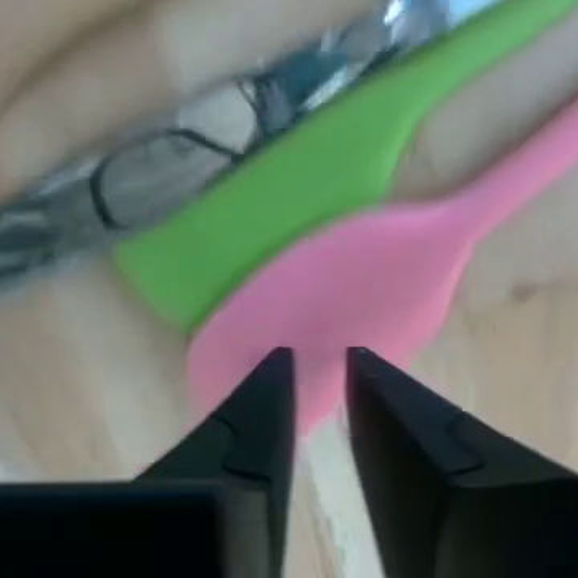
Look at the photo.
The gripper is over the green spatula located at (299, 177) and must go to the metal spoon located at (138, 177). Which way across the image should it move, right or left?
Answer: Left
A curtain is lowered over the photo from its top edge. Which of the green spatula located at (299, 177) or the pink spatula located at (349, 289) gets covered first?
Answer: The green spatula
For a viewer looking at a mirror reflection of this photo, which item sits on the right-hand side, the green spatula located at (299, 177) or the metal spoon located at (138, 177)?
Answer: The metal spoon
